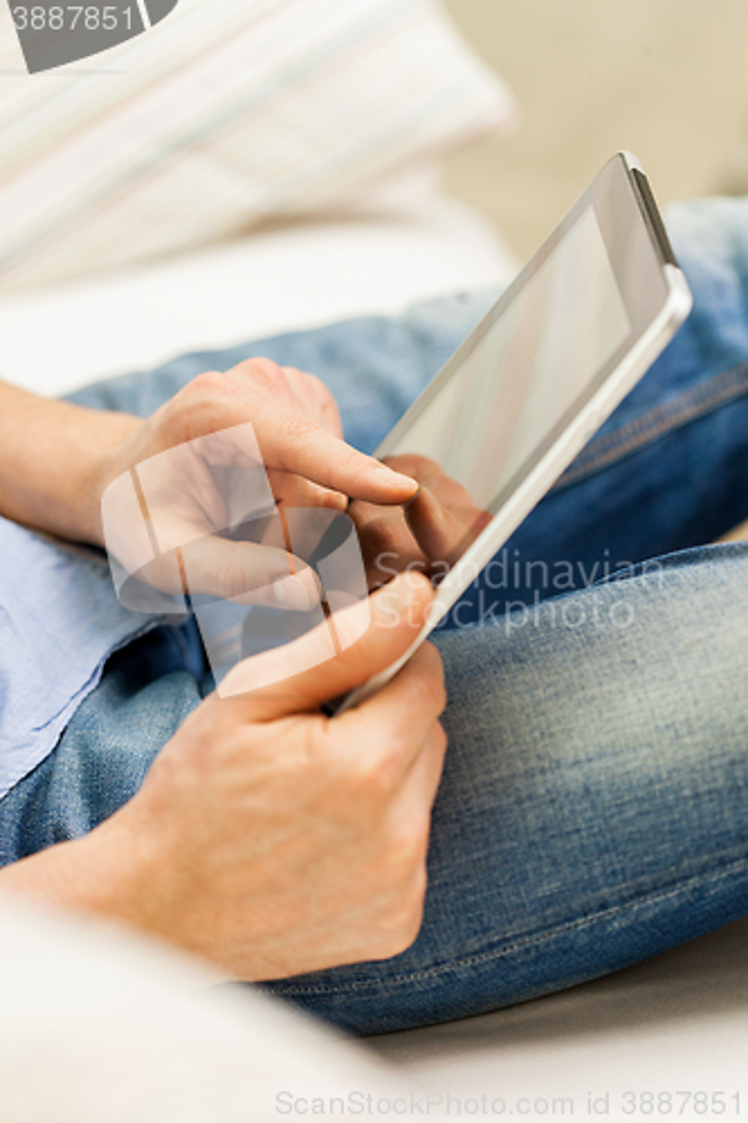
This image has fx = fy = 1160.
The estimate for the length of the tablet computer at (544, 369) is 22.0 cm.
The tablet computer at (544, 369) appears at a camera distance of 42.3 cm.
